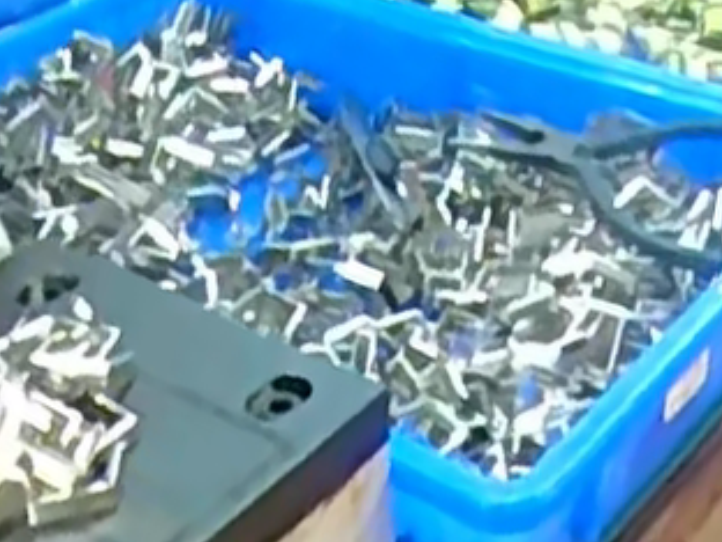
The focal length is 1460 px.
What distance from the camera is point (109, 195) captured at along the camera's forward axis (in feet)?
1.888

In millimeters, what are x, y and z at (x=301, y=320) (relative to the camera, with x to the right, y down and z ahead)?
(-22, 18, 538)

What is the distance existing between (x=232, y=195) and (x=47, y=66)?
0.114 meters

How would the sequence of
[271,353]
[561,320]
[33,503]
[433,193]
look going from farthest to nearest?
[433,193] → [561,320] → [271,353] → [33,503]

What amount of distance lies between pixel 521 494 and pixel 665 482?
0.331 ft

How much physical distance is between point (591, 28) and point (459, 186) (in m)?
0.167

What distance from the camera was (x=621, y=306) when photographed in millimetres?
494

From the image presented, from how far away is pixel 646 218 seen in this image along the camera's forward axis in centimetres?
53.0

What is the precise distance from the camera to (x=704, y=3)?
2.331 ft

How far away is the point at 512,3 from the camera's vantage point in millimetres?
722

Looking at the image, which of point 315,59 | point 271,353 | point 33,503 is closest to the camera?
point 33,503

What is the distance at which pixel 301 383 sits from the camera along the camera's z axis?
389 mm

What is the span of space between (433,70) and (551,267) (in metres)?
0.147

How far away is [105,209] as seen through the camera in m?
0.565

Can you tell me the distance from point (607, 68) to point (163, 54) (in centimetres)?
20.8

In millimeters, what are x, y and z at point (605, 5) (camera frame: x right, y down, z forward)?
(119, -129, 705)

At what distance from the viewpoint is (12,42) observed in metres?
0.642

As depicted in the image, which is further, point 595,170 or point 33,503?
point 595,170

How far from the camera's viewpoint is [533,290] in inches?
20.22

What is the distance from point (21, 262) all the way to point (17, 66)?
0.224 metres

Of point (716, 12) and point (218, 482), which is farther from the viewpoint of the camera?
point (716, 12)

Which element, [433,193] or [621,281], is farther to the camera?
[433,193]

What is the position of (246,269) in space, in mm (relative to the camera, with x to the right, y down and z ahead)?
(-43, -1, 556)
